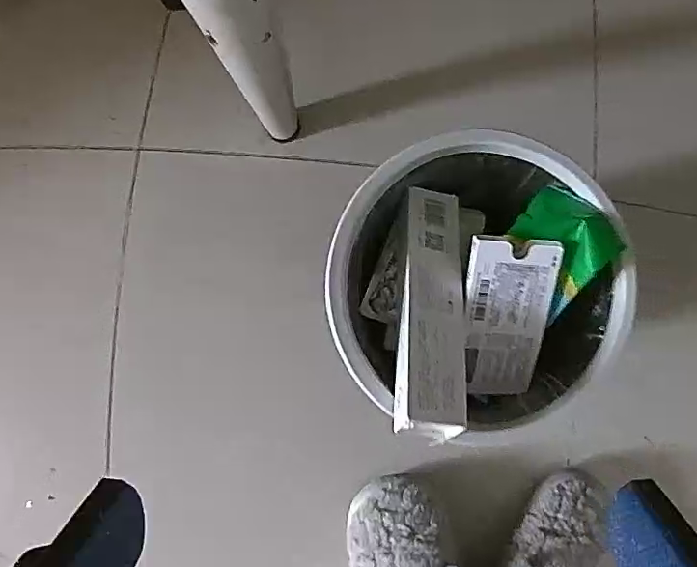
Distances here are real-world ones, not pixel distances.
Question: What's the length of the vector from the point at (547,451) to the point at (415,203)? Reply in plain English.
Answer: The vector from the point at (547,451) to the point at (415,203) has a length of 40.3 cm.

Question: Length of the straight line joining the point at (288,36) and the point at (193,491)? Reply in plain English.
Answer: Going straight from the point at (288,36) to the point at (193,491) covers 61.2 cm.

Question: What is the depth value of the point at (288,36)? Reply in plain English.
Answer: The photo places the point at (288,36) at a depth of 75.0 cm.

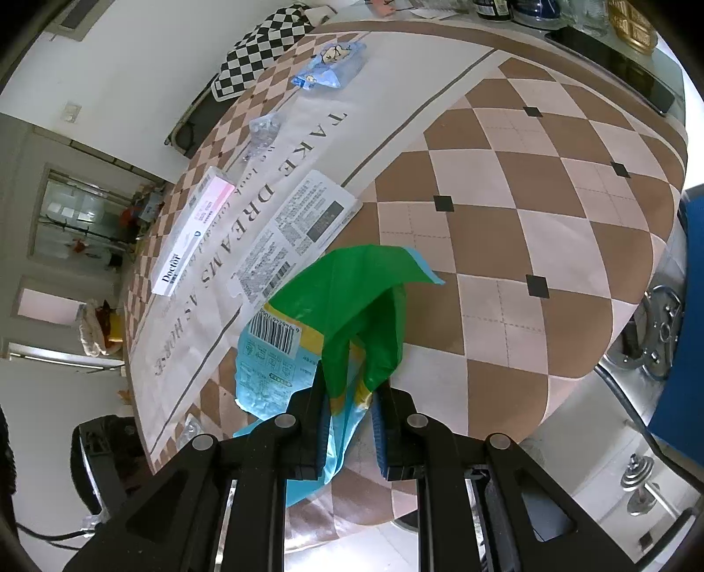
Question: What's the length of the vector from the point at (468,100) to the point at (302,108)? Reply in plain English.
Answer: The vector from the point at (468,100) to the point at (302,108) has a length of 20.2 cm.

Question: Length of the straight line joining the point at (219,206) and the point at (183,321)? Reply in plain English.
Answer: Going straight from the point at (219,206) to the point at (183,321) covers 15.8 cm.

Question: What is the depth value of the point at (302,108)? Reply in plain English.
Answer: The photo places the point at (302,108) at a depth of 26.9 cm.

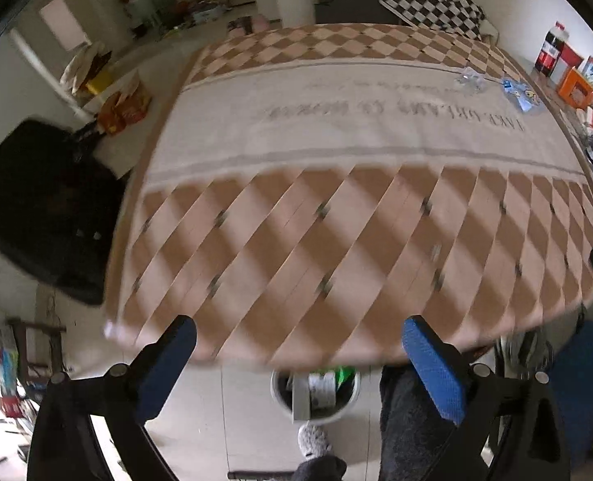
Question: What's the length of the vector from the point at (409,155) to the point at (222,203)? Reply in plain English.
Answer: The vector from the point at (409,155) to the point at (222,203) has a length of 23.2 cm.

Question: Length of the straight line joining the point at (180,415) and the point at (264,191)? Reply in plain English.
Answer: Going straight from the point at (180,415) to the point at (264,191) covers 113.7 cm.

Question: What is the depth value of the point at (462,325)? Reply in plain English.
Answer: The photo places the point at (462,325) at a depth of 19.9 cm.

